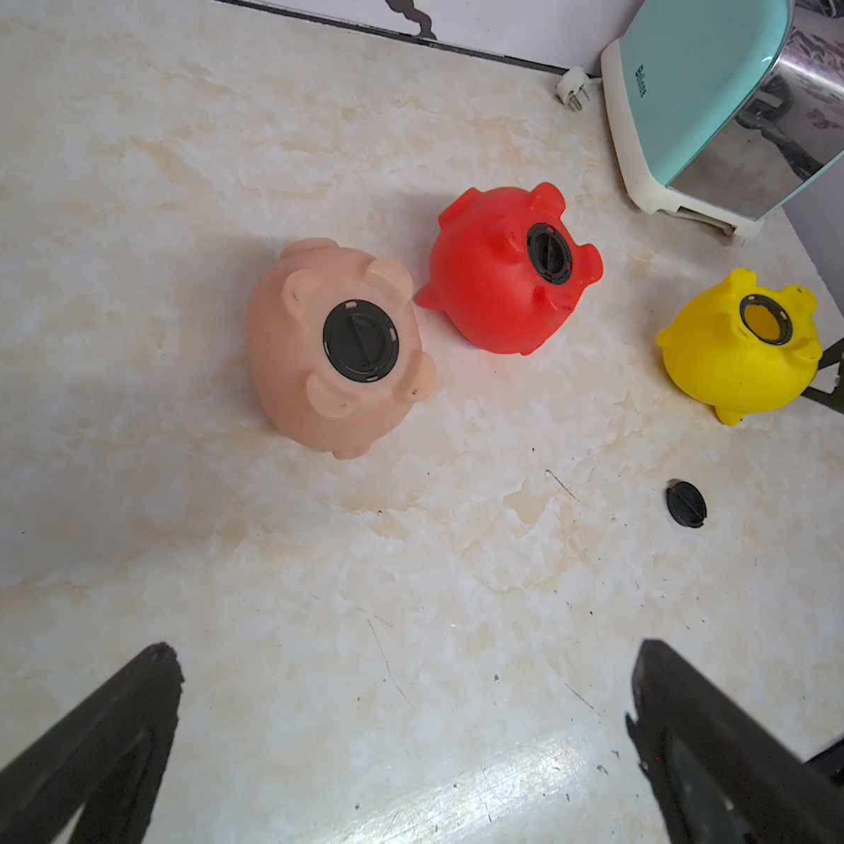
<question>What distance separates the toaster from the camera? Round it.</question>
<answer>43 cm.</answer>
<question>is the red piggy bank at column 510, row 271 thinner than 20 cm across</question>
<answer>yes</answer>
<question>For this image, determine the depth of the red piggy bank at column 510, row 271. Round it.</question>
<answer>Maybe 31 cm.</answer>
